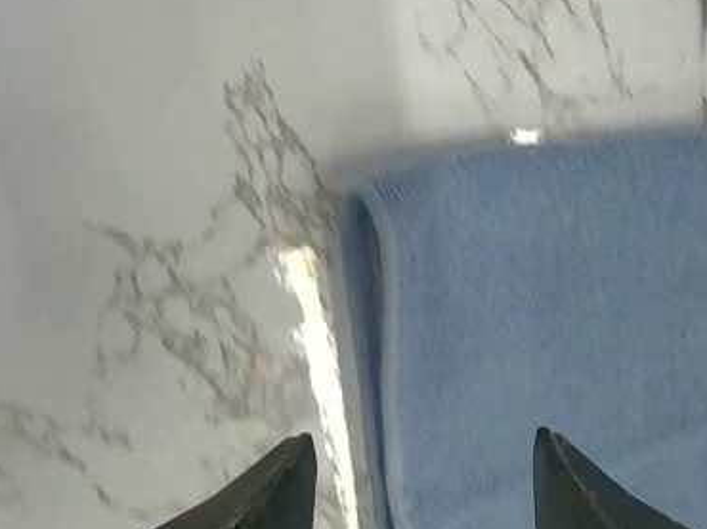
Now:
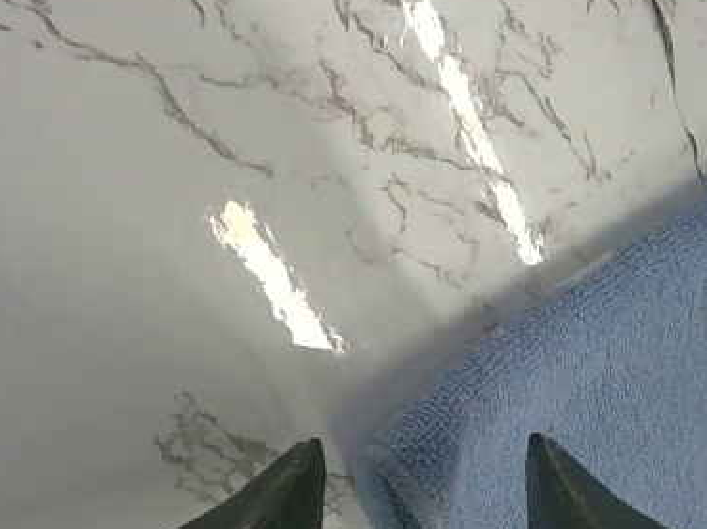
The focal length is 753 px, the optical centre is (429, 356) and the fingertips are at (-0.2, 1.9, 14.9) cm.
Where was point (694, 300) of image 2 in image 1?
[662, 207]
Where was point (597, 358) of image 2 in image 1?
[565, 211]
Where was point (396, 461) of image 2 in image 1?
[375, 191]
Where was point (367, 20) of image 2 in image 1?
out of view
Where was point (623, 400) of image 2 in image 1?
[582, 267]
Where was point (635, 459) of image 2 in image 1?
[582, 326]
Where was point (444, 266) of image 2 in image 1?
[481, 86]
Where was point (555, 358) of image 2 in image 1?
[529, 188]
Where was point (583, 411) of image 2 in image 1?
[544, 257]
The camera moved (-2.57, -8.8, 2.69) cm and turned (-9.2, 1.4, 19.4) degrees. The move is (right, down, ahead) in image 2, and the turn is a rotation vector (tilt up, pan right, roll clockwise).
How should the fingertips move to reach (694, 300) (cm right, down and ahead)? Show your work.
Match in image 1: (662, 207)
Lens distortion: small
With the camera's turn undone = (662, 207) rotated by (9.2, -1.4, -19.4) degrees = (568, 9)
Shift in y = 9 - 300 = -291 px
Pixels from centre = 9 - 356 = -347 px
Depth = (focal length * move down - pixels from centre * move ahead) / shift = (753 * (-8.8) - (-347) * 2.69) / (-291) = (-6626.4 - (-933.43)) / (-291) = -5692.97 / (-291) = 19.6 cm
Right of the camera = (x - centre x) * depth / focal length = (694 - 429) * 19.6 / 753 = 6.9 cm
Down from the camera = (y - centre y) * depth / focal length = (300 - 356) * 19.6 / 753 = -1.5 cm
Offset = (right, down, depth) - fingertips = (6.9, -1.5, 19.6) - (-0.2, 1.9, 14.9) = (7.1, -3.4, 4.7) cm
Is that point where the fingertips would close? no
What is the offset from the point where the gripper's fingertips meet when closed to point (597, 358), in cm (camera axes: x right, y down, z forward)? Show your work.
Match in image 1: (565, 211)
Lens distortion: small
With the camera's turn undone = (565, 211) rotated by (9.2, -1.4, -19.4) degrees = (473, 47)
Shift in y = 47 - 358 = -311 px
Pixels from centre = 47 - 356 = -309 px
Depth = (focal length * move down - pixels from centre * move ahead) / shift = (753 * (-8.8) - (-309) * 2.69) / (-311) = (-6626.4 - (-831.21)) / (-311) = -5795.19 / (-311) = 18.6 cm
Right of the camera = (x - centre x) * depth / focal length = (597 - 429) * 18.6 / 753 = 4.1 cm
Down from the camera = (y - centre y) * depth / focal length = (358 - 356) * 18.6 / 753 = 0.0 cm
Offset = (right, down, depth) - fingertips = (4.1, 0.0, 18.6) - (-0.2, 1.9, 14.9) = (4.3, -1.9, 3.7) cm
Is that point where the fingertips would close? no
